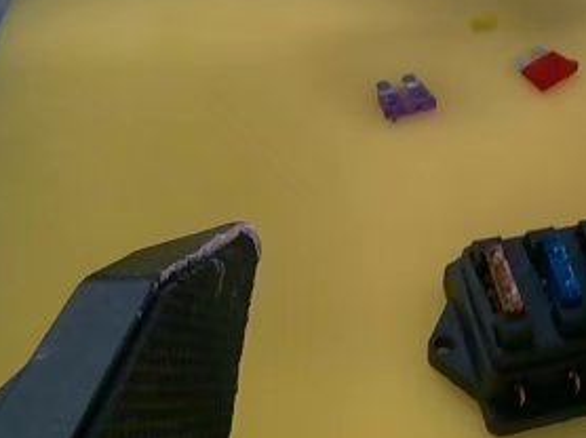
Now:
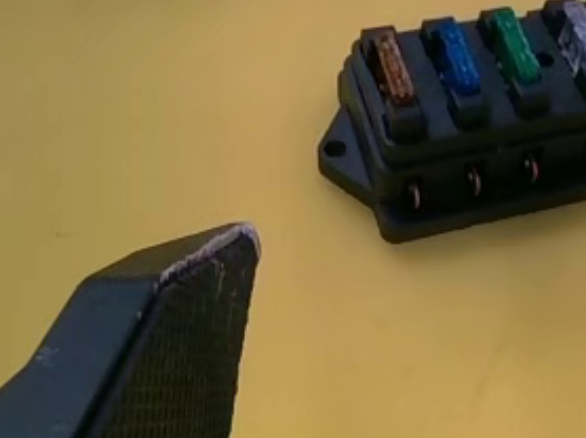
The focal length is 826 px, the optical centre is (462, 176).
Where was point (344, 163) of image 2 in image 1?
[452, 356]
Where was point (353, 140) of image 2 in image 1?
[460, 335]
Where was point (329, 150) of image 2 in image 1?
[439, 344]
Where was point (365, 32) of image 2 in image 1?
[475, 243]
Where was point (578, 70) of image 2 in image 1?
out of view
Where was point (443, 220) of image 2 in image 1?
[545, 415]
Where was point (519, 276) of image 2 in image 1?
out of view
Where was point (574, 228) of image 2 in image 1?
out of view
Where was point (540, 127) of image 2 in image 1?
out of view
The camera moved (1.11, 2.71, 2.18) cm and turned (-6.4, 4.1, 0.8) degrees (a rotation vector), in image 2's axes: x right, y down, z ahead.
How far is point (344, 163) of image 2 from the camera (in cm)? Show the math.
In image 1: (452, 356)
Lens distortion: small
Without the rotation = (452, 356) rotated by (6.4, -4.1, -0.8) degrees = (395, 262)
Shift in y = 262 - 163 = 99 px
Pixels from centre = 262 - 176 = 86 px
Depth = (focal length · move down - pixels from centre · move ahead) / shift = (826 · 2.71 - 86 · 2.18) / 99 = (2238.46 - 187.48) / 99 = 2050.98 / 99 = 20.7 cm
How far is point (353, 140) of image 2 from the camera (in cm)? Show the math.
In image 1: (460, 335)
Lens distortion: small
Without the rotation = (460, 335) rotated by (6.4, -4.1, -0.8) degrees = (403, 242)
Shift in y = 242 - 140 = 102 px
Pixels from centre = 242 - 176 = 66 px
Depth = (focal length · move down - pixels from centre · move ahead) / shift = (826 · 2.71 - 66 · 2.18) / 102 = (2238.46 - 143.88) / 102 = 2094.58 / 102 = 20.5 cm
